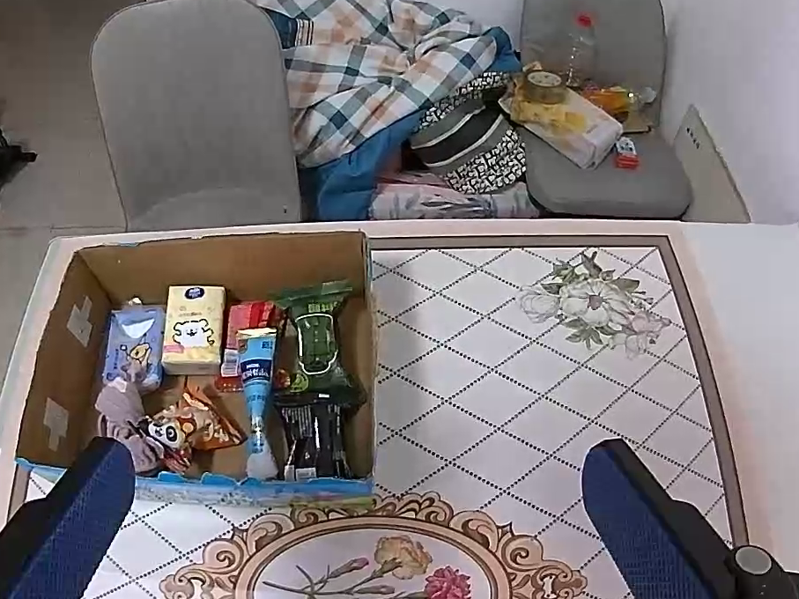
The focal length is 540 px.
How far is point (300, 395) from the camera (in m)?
0.521
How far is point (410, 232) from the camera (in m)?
0.665
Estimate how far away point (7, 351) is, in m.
1.401
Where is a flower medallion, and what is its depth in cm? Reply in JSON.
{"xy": [369, 596], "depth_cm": 43.8}
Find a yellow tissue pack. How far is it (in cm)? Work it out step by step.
Position in the image: (193, 339)
Opposite edges: (189, 375), (197, 285)
Span in the image = sqrt((197 - 189)**2 + (375 - 285)**2) = 90 px
Actual span ~ 9.7 cm
Depth = focal length * actual span / span in the image = 540 * 9.7 / 90 = 58.2 cm
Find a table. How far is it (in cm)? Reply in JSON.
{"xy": [536, 394], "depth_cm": 54.1}
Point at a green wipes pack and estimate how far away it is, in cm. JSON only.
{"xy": [321, 341], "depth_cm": 52.2}
